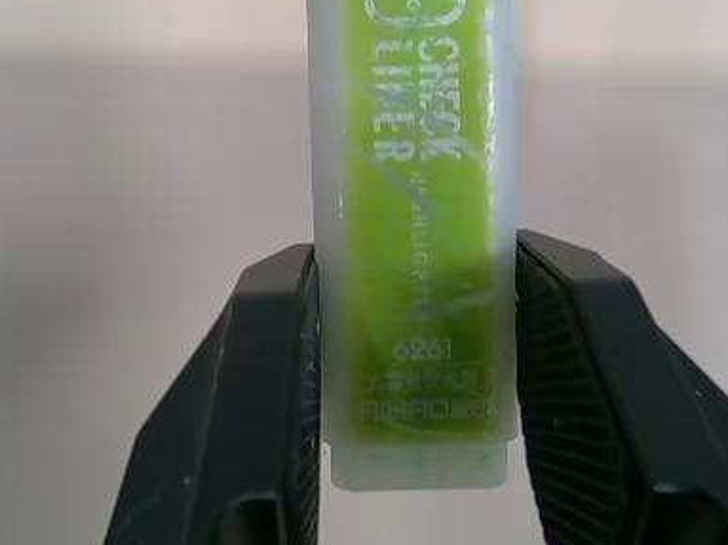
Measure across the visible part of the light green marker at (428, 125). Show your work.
Real size ≈ 2.3 cm
Edges: (313, 128), (514, 124)
Apparent size = sqrt((514 - 313)^2 + (128 - 124)^2) = 201 px
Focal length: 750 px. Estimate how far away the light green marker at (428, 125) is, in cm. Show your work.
Distance = focal length * real size / apparent size = 750 * 2.3 / 201 = 8.6 cm
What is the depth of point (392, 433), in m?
0.088
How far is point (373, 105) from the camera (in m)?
0.083
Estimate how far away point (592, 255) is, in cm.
8.4
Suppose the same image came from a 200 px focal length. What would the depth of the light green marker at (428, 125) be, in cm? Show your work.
Distance = focal length * real size / apparent size = 200 * 2.3 / 201 = 2.3 cm
